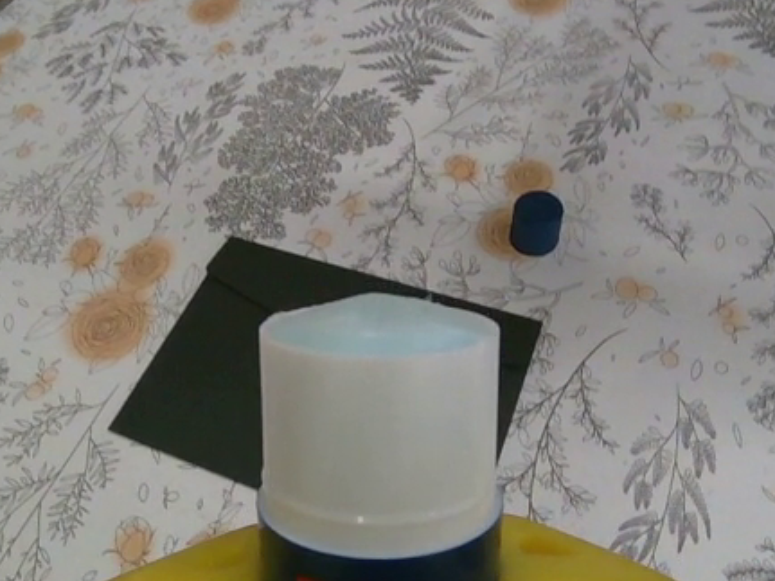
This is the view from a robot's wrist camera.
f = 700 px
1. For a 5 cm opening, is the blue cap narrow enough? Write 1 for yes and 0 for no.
1
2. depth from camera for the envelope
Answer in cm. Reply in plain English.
Roughly 33.3 cm.
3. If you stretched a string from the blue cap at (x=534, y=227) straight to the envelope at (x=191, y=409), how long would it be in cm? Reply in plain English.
I get 19.0 cm.
